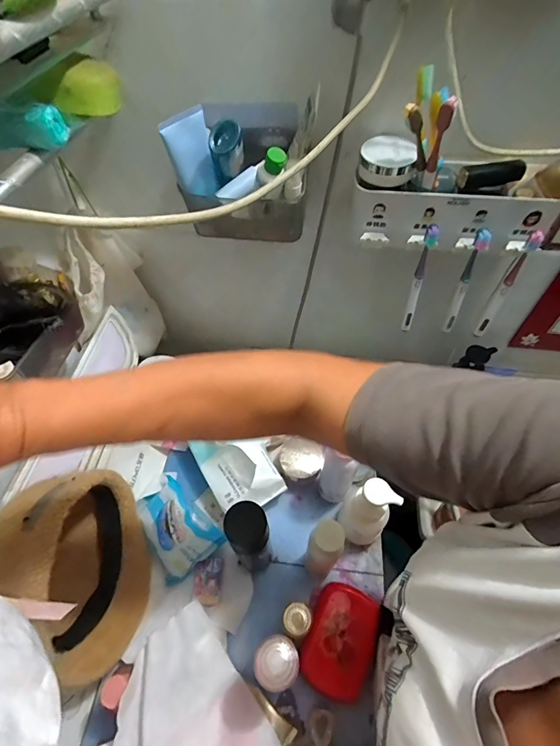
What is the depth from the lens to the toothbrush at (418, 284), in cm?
54.7
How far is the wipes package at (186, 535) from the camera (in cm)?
58.4
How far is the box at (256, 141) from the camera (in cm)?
50.0
